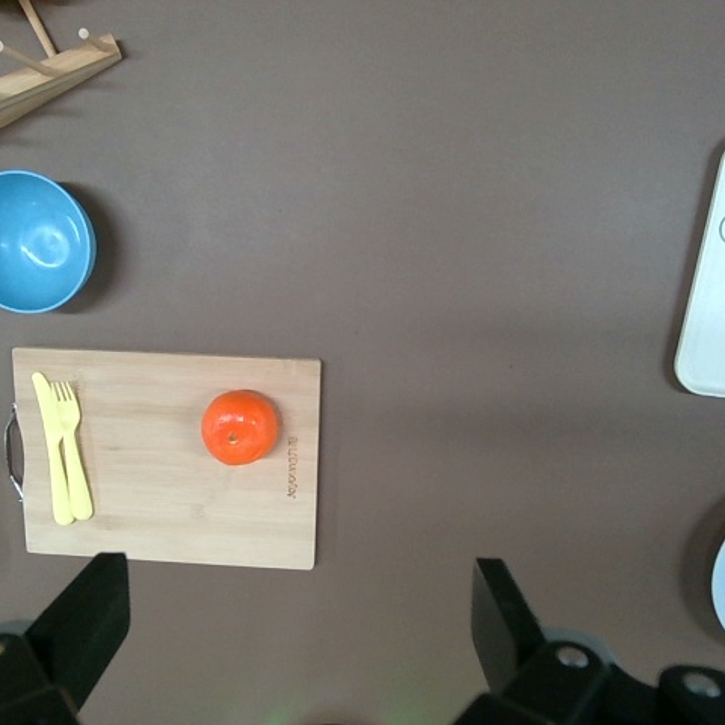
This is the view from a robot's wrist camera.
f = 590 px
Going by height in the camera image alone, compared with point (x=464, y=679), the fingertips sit higher.
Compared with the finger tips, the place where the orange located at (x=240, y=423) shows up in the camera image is higher.
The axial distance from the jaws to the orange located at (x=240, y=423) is 40.3cm.
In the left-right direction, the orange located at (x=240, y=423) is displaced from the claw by 8.5cm to the left.
